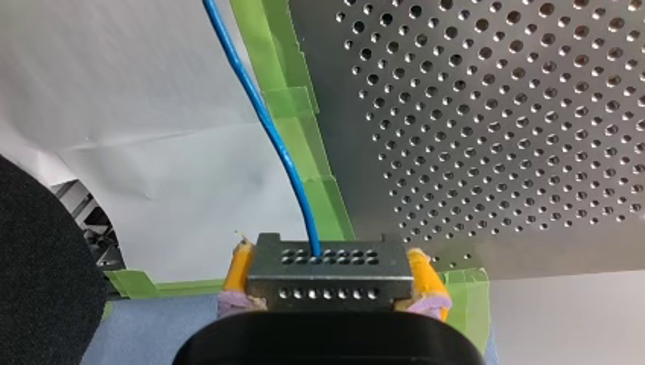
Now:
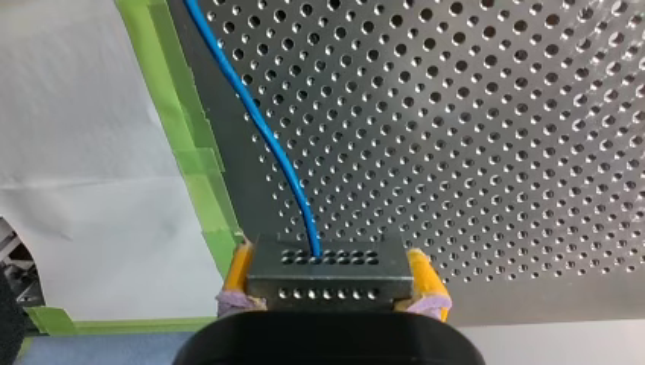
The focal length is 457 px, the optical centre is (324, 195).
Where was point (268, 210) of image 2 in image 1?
[366, 154]
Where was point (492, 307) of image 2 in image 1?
[618, 251]
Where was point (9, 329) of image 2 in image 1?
[92, 293]
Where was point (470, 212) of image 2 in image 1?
[608, 141]
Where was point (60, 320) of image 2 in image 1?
[141, 282]
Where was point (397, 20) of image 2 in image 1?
out of view
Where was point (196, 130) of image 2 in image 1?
[289, 65]
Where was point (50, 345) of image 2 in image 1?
[132, 309]
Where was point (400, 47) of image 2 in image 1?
out of view
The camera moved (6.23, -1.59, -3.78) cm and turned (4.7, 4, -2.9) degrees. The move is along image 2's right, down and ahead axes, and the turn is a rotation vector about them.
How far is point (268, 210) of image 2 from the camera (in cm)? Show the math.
In image 1: (366, 154)
Lens distortion: small
With the camera's turn undone = (366, 154) rotated by (-4.7, -4, 2.9) degrees = (335, 193)
Parallax in x = 335 - 268 = 67 px
Pixels from centre = 335 - 324 = 11 px
Depth = (focal length * move right - pixels from centre * move ahead) / parallax = (457 * 6.23 - 11 * (-3.78)) / 67 = (2847.11 - (-41.58)) / 67 = 2888.69 / 67 = 43.1 cm
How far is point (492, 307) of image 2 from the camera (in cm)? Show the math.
In image 1: (618, 251)
Lens distortion: small
With the camera's turn undone = (618, 251) rotated by (-4.7, -4, 2.9) degrees = (575, 300)
Parallax in x = 575 - 492 = 83 px
Pixels from centre = 575 - 324 = 251 px
Depth = (focal length * move right - pixels from centre * move ahead) / parallax = (457 * 6.23 - 251 * (-3.78)) / 83 = (2847.11 - (-948.78)) / 83 = 3795.89 / 83 = 45.7 cm
